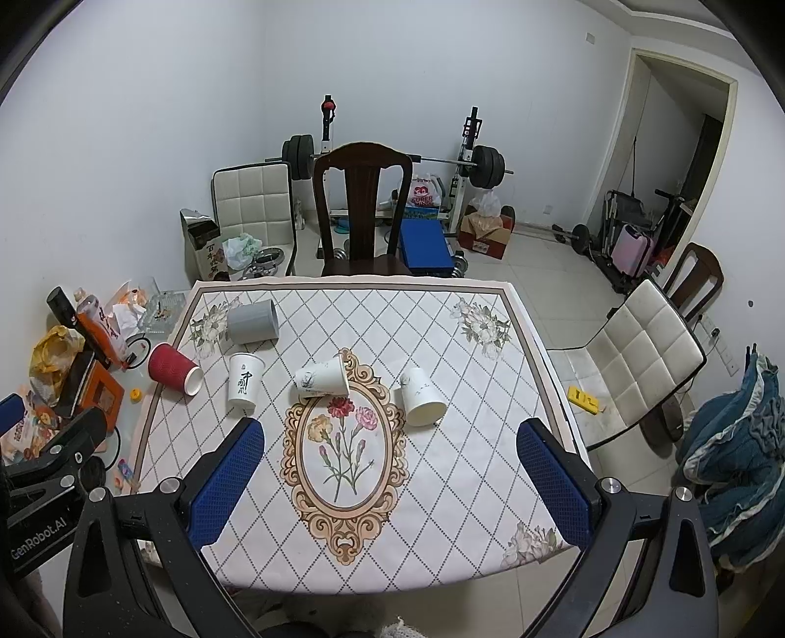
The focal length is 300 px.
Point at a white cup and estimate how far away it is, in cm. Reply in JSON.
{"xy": [423, 402], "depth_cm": 48.5}
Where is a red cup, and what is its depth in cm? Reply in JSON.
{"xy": [170, 368], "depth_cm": 47.5}
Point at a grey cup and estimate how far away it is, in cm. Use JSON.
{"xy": [254, 322], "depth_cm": 57.1}
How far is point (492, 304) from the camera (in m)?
0.764
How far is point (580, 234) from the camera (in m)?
2.463
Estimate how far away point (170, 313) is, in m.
0.645
